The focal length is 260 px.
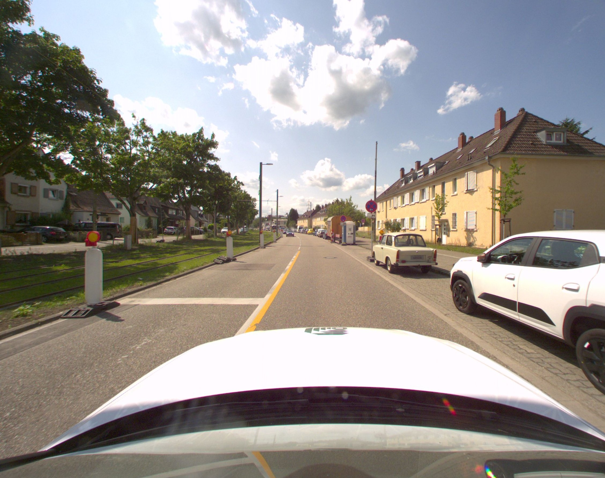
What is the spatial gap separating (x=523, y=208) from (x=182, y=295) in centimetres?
1961

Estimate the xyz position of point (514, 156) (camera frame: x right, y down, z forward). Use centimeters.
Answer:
(1356, -517, 1538)

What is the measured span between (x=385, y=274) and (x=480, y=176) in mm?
14390

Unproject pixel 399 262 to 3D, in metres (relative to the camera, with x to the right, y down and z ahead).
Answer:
(3.19, 0.74, 8.30)

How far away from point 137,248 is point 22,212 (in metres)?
16.9

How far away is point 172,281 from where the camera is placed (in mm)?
8340

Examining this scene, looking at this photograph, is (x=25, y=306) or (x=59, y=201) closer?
(x=25, y=306)

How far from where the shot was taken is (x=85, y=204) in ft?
118

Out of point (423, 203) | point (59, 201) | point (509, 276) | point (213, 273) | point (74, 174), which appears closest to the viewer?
point (509, 276)

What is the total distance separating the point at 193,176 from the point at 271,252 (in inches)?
742

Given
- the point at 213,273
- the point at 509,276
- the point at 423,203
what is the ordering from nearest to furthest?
the point at 509,276
the point at 213,273
the point at 423,203

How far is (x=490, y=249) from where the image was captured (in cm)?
397

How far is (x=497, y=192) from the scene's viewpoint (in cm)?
1311

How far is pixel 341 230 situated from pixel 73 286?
2381 cm

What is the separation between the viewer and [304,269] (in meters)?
10.2

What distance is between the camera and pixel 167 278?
340 inches

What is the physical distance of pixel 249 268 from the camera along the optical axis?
419 inches

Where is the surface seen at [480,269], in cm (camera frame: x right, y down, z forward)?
(290, 49, 404)

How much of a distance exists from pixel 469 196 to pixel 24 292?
23.4m

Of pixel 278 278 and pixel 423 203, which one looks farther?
pixel 423 203

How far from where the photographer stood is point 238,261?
13.2m

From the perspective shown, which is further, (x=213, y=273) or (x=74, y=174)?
(x=74, y=174)

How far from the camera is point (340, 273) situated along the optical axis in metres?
9.03
